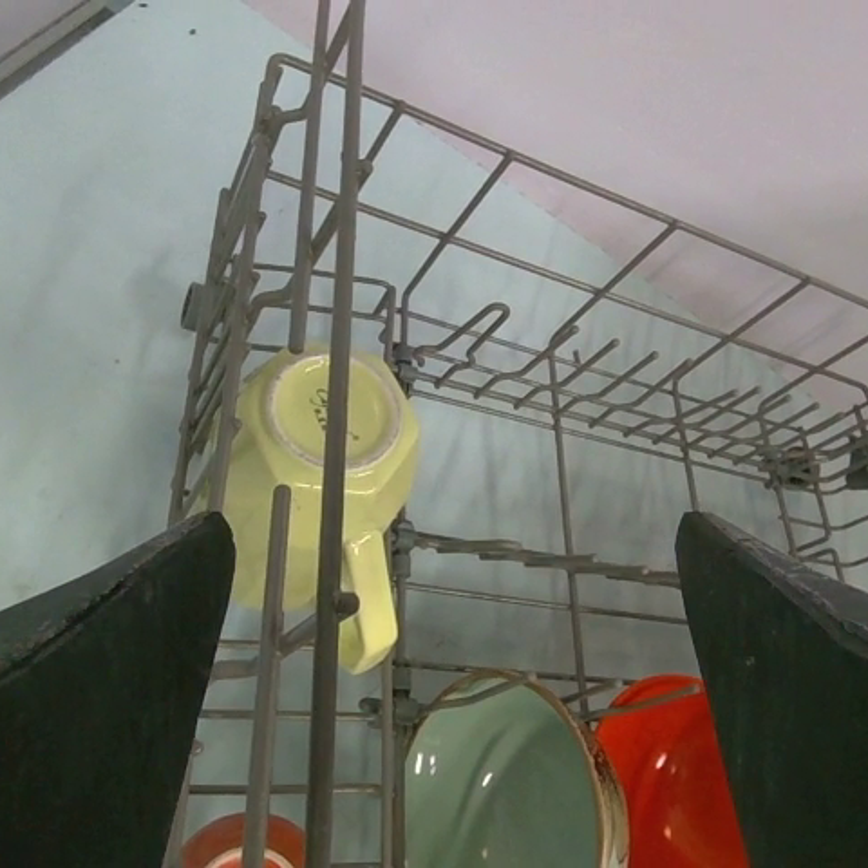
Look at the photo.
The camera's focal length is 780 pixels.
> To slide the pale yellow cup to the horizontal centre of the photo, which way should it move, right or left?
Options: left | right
right
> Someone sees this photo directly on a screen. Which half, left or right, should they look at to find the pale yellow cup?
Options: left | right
left
